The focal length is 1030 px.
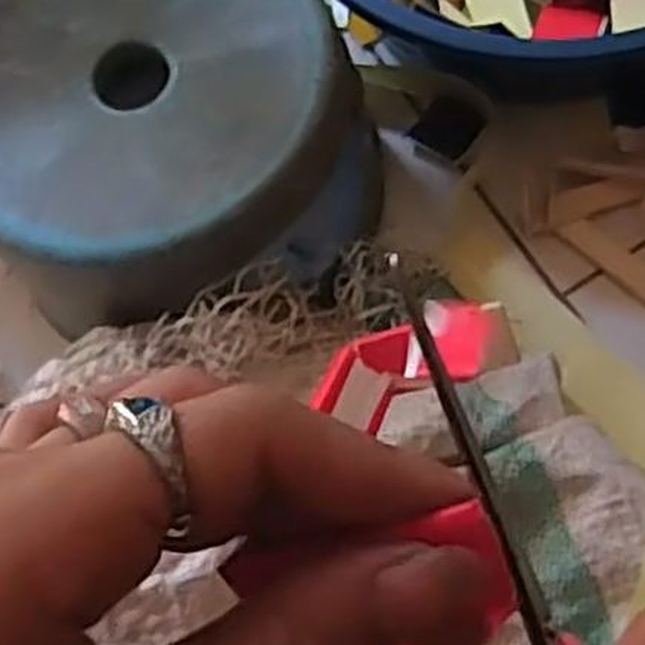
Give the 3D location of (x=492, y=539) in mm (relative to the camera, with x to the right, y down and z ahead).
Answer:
(31, 38, 190)

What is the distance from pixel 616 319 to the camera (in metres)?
0.650

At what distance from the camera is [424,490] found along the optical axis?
193mm

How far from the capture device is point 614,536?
21.32 inches

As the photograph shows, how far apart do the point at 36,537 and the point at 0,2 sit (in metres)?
0.492

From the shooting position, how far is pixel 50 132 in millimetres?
559

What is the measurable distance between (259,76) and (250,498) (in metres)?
0.404

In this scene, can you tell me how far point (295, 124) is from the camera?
53.7 cm

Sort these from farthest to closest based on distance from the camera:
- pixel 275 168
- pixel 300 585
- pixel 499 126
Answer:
pixel 499 126 > pixel 275 168 > pixel 300 585

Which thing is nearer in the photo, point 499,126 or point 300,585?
point 300,585

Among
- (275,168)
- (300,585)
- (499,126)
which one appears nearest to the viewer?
(300,585)

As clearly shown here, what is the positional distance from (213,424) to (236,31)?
0.425 metres

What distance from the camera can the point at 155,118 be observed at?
555 mm

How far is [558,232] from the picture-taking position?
0.663 m

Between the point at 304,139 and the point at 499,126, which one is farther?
the point at 499,126

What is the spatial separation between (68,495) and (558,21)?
21.27 inches

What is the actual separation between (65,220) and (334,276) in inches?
6.03

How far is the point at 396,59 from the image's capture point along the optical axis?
73.1cm

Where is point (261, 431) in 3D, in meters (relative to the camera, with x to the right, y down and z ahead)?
(-0.010, 0.018, 0.182)

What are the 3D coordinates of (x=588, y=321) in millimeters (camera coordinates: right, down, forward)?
(171, -1, 657)

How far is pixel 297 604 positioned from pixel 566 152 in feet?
1.684

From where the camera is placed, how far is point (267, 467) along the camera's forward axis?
182 millimetres

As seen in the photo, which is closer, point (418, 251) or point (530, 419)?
point (530, 419)
